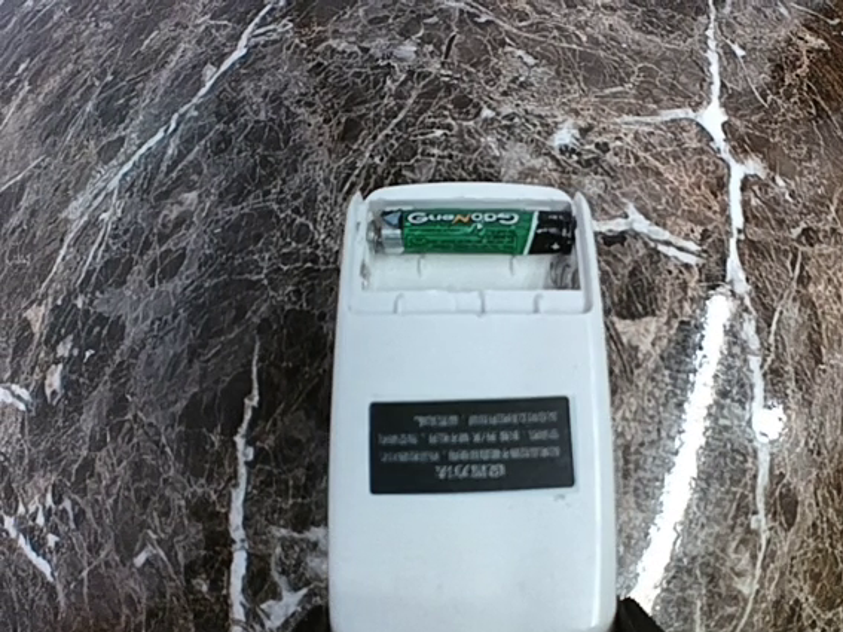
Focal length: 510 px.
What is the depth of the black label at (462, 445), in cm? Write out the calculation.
Real size ≈ 3.6 cm
Endpoints: (371, 449), (570, 442)
Size in the image = √((570 - 371)² + (449 - 442)²) = 199 px
Distance = focal length · real size / size in the image = 510 · 3.6 / 199 = 9.2 cm
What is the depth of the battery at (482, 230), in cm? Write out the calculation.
Real size ≈ 4.4 cm
Endpoints: (376, 229), (574, 232)
Size in the image = √((574 - 376)² + (232 - 229)²) = 198 px
Distance = focal length · real size / size in the image = 510 · 4.4 / 198 = 11.3 cm
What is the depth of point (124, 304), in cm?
16.7
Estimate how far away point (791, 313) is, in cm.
15.8
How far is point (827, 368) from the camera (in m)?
0.152
